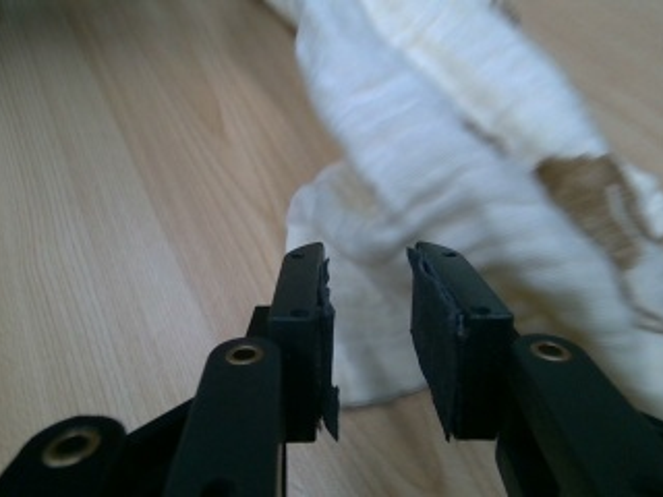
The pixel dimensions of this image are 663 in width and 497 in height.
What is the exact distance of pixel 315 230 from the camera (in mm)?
161

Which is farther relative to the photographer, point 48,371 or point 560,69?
point 560,69

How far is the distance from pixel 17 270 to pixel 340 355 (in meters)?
0.133

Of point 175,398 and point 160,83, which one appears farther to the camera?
point 160,83

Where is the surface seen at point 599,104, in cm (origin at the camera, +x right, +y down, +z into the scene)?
(10.1, -5.4, 16.9)

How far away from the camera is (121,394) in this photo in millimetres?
145

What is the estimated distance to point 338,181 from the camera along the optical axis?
0.541ft

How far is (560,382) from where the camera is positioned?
0.198ft

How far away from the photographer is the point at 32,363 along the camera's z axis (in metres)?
0.155

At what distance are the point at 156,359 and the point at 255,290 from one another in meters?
0.040

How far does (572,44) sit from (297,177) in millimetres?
127

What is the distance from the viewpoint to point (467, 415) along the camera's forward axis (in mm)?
73

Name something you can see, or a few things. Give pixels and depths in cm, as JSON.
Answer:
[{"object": "cloth", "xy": [473, 208], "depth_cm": 13.5}]

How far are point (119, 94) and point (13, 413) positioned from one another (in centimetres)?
14.5

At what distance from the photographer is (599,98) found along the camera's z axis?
6.70 inches

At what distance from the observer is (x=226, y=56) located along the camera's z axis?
0.215 metres

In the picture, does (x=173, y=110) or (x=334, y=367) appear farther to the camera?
(x=173, y=110)

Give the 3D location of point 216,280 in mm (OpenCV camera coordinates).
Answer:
(-41, 11, 159)
